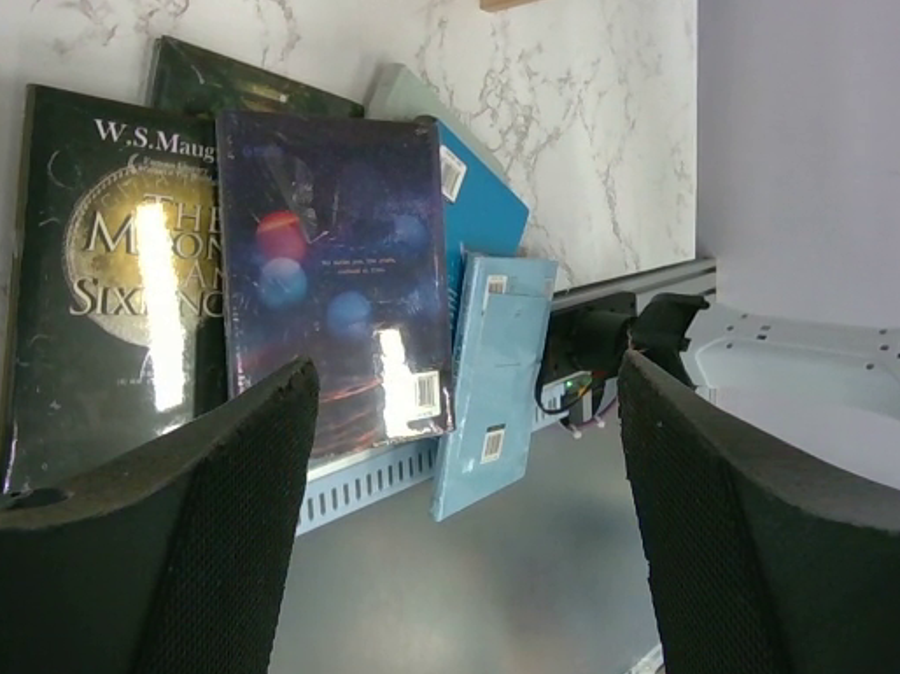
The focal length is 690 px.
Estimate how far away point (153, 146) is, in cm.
39.5
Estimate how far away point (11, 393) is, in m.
0.36
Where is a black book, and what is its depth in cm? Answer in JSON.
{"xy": [116, 307], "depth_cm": 38.9}
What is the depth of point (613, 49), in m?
0.74
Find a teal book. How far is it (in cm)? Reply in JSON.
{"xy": [505, 307], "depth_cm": 58.0}
